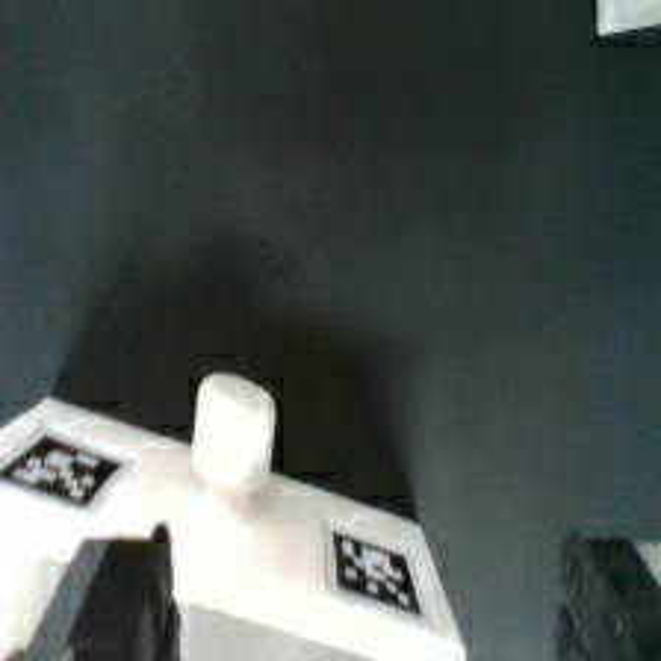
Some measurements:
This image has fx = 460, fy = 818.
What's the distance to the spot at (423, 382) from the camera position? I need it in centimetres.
13.9
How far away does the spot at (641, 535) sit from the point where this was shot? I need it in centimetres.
14.7
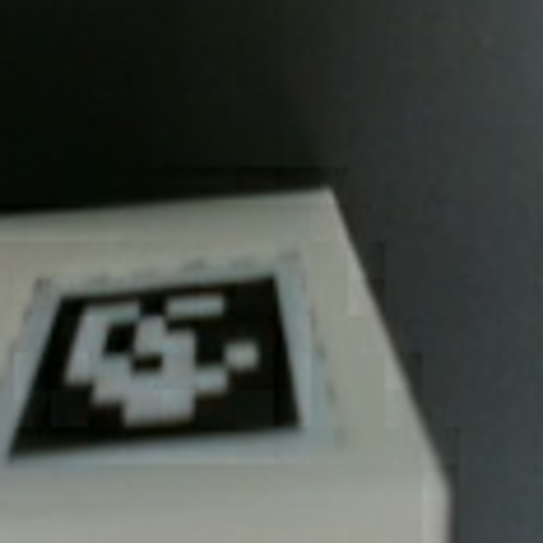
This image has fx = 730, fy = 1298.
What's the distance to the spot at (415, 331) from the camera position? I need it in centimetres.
8.9
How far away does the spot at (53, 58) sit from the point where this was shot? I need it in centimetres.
8.0
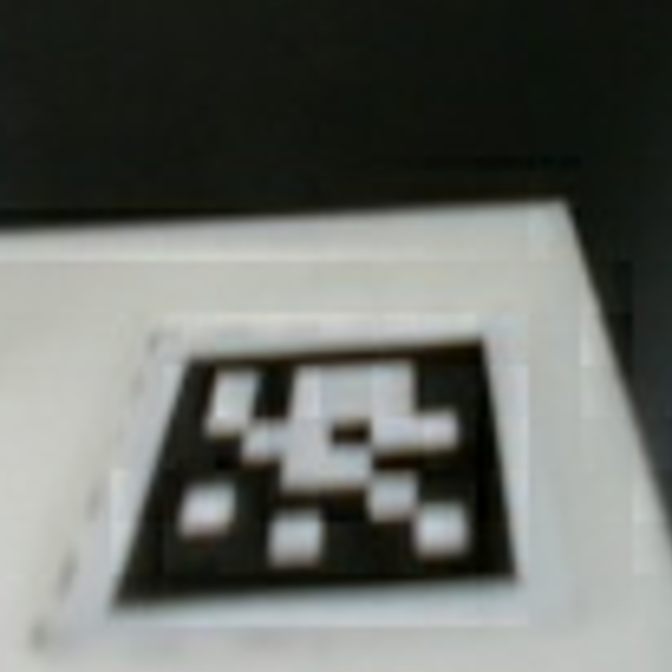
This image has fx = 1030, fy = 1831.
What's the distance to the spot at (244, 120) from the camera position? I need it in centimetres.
9.9
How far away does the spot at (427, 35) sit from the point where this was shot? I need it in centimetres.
9.7
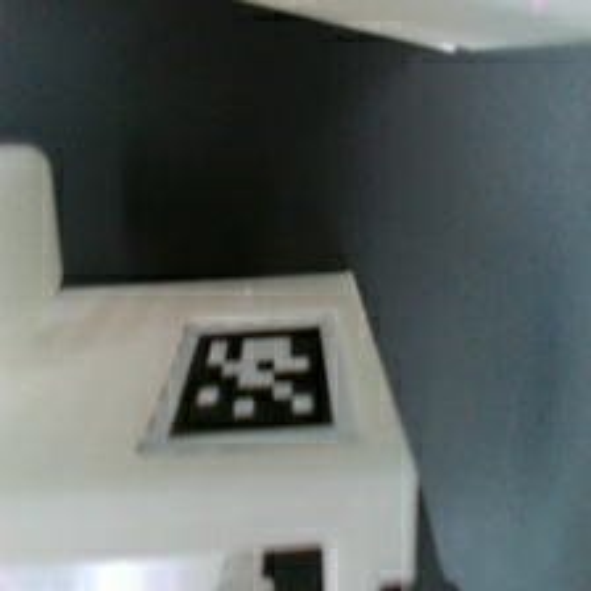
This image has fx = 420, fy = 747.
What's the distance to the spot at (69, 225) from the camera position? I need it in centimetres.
8.3
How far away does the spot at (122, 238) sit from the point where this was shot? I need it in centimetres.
8.4
